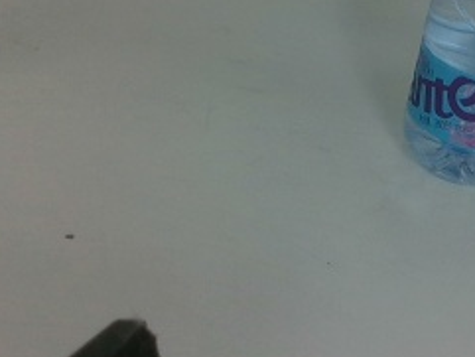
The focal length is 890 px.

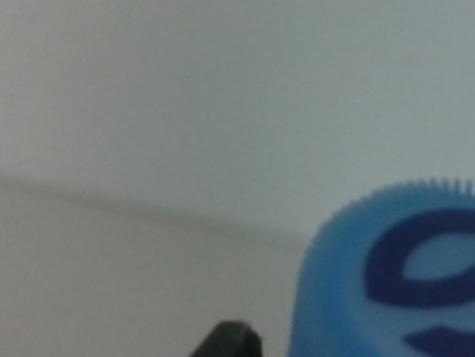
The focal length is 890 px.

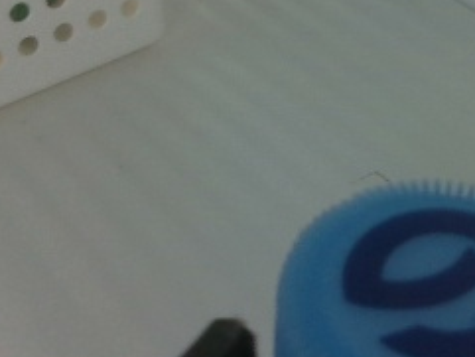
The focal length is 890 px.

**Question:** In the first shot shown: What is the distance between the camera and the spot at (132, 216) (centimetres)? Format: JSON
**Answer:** {"value_cm": 38}

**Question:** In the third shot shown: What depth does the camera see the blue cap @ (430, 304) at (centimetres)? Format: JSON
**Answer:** {"value_cm": 8}

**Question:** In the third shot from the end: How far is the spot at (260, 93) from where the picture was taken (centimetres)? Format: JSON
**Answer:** {"value_cm": 47}

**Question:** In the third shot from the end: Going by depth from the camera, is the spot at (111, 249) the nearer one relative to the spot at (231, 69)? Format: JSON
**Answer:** {"value": true}

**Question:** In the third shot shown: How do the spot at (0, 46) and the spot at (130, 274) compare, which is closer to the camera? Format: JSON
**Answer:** {"value": "spot at (130, 274)"}

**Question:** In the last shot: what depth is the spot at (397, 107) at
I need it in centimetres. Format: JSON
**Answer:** {"value_cm": 37}

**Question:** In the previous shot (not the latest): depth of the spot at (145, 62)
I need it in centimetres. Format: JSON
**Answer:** {"value_cm": 36}

